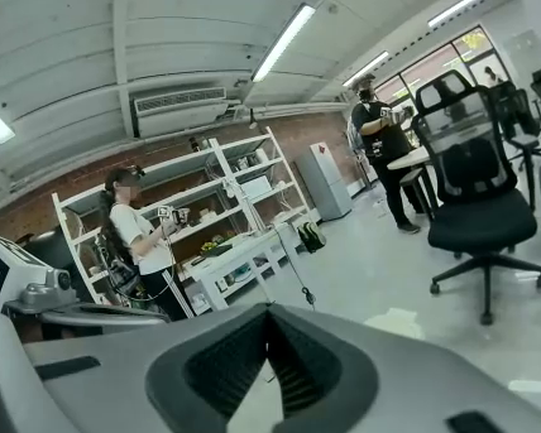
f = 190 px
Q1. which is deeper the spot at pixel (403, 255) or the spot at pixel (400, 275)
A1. the spot at pixel (403, 255)

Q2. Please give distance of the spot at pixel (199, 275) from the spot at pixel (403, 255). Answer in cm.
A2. ~160 centimeters

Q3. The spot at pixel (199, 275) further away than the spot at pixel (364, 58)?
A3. no

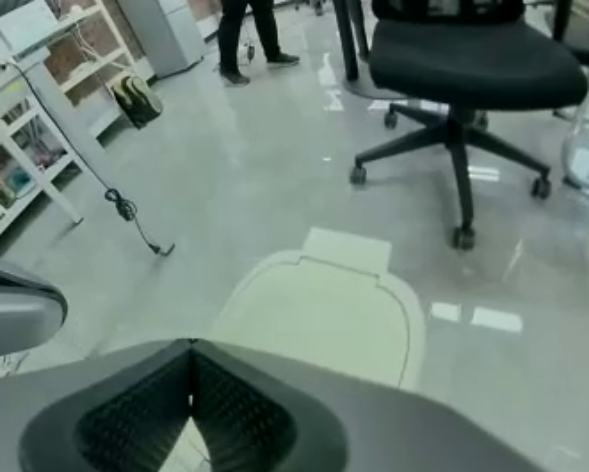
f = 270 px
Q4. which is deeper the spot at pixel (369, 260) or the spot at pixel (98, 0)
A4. the spot at pixel (98, 0)

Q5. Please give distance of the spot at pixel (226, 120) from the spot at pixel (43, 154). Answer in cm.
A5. ~165 centimeters

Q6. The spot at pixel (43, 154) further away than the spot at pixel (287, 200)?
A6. yes

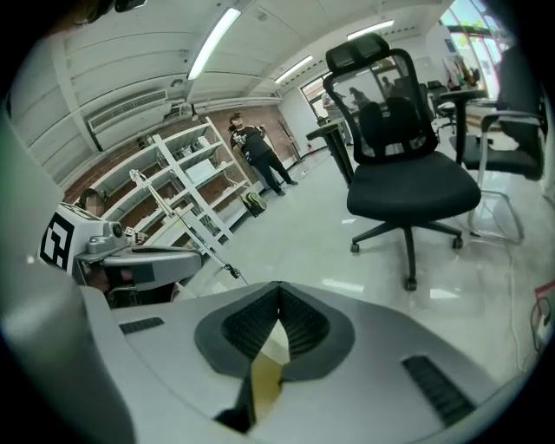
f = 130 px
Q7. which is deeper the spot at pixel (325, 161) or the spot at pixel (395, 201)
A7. the spot at pixel (325, 161)

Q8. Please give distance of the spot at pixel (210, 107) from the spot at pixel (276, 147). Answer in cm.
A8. ~233 centimeters

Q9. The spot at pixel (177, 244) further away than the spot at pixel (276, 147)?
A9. no

